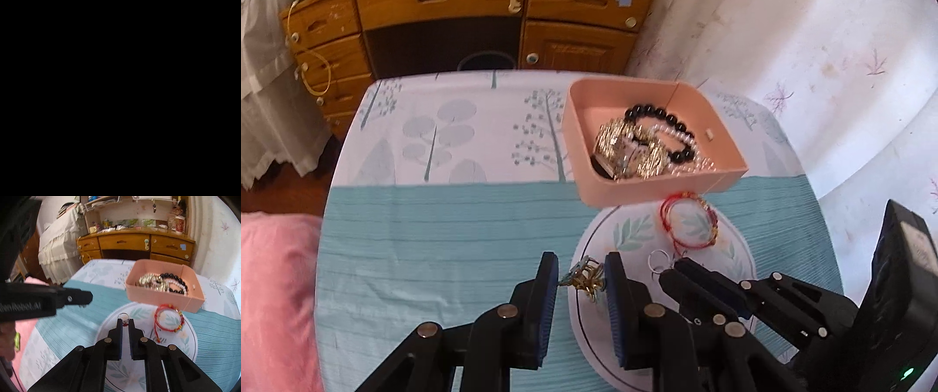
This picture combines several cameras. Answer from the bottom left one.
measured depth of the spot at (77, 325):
21 centimeters
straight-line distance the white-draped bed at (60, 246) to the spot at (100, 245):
82 centimeters
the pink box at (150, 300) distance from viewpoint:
21 centimeters
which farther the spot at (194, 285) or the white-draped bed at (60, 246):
The white-draped bed at (60, 246)
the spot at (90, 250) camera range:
108 centimeters
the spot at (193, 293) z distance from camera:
22 centimeters
